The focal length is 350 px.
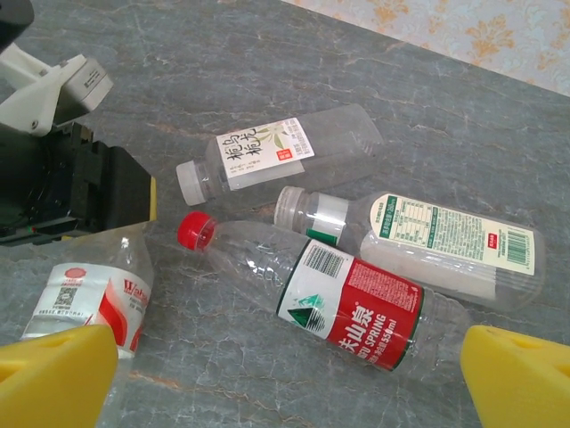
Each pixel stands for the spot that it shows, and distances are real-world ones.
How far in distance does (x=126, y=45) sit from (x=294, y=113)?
0.887 ft

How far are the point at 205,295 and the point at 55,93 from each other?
18.2cm

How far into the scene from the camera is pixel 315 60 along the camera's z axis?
1.539 feet

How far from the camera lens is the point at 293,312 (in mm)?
246

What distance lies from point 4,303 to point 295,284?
0.250m

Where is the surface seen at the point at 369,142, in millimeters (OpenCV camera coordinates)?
(75, -64, 325)

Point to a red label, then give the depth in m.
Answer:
(356, 308), 0.235 m

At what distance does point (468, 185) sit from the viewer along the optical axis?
36.1cm

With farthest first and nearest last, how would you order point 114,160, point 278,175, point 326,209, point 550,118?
point 550,118 > point 278,175 > point 326,209 > point 114,160

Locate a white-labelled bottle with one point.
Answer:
[267,152]

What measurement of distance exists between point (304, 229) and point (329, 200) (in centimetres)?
3.3

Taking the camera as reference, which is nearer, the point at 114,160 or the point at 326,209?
the point at 114,160

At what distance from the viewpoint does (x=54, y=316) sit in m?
0.210

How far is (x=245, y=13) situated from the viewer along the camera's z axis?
52.8 cm

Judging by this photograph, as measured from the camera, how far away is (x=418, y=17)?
470 millimetres

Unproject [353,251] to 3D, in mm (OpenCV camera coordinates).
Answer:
(52, 33, 281)

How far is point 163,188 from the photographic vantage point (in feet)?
1.165

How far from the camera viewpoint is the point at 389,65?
0.465 meters

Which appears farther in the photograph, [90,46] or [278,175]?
[90,46]
